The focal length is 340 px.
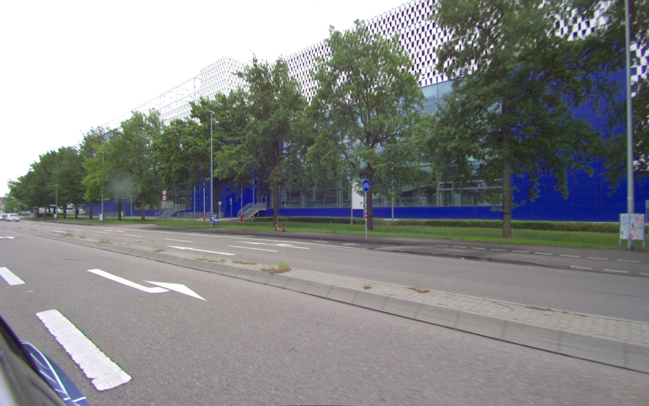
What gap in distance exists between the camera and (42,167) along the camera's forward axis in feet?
246

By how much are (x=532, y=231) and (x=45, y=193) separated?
91.6 meters

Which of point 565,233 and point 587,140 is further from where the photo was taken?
point 565,233

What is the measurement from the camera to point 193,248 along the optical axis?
46.0 feet

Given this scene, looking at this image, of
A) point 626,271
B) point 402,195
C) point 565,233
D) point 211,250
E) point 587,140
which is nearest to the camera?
point 626,271

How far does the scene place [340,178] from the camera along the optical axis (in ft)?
92.0

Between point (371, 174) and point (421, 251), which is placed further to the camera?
point (371, 174)

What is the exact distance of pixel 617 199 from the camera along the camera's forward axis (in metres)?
31.0

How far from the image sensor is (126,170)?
164 ft

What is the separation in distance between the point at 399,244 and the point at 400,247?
3.59 feet

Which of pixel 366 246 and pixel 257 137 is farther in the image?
pixel 257 137

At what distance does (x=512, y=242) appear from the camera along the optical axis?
1428 centimetres

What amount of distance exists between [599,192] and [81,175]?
76.7 meters

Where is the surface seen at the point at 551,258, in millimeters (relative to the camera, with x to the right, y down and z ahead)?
(7185, 1704, 10430)

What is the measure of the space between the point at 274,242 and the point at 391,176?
10404mm

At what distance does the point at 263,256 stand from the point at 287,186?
19907mm

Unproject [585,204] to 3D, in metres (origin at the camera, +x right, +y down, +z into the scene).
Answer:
(25.66, 0.27, 32.52)

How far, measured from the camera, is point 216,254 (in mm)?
11271

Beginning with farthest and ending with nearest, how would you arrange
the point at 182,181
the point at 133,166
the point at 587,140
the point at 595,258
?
1. the point at 133,166
2. the point at 182,181
3. the point at 587,140
4. the point at 595,258

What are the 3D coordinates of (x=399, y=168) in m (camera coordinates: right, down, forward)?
(6.04, -2.47, 25.49)

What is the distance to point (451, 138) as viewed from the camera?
55.1ft

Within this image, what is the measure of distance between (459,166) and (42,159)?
298ft

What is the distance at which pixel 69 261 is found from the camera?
997cm
